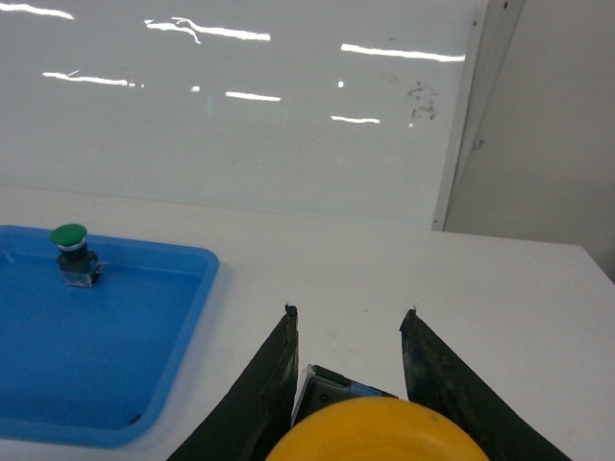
depth of the spot at [433, 443]: 66 millimetres
distance the yellow button near [381, 433] to the white table near [405, 279]: 520 millimetres
the yellow button near [381, 433] vs the white table near [405, 279] nearer: the yellow button
distance camera to the spot at [265, 302]: 497 millimetres
shallower of the spot at [510, 17] and the spot at [457, 155]: the spot at [510, 17]
